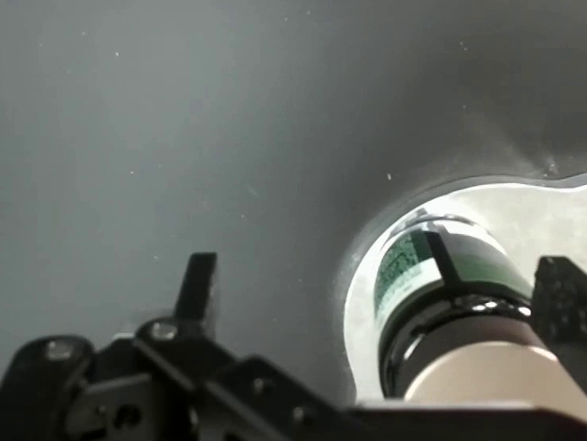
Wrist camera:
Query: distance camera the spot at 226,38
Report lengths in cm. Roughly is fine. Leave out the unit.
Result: 28
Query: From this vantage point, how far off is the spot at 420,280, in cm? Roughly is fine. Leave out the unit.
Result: 21
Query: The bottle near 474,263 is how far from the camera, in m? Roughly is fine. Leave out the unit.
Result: 0.21
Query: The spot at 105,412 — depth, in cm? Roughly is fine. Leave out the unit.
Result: 11
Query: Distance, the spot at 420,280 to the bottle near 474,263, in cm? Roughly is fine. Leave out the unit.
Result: 2
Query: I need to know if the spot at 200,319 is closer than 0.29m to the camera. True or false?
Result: true
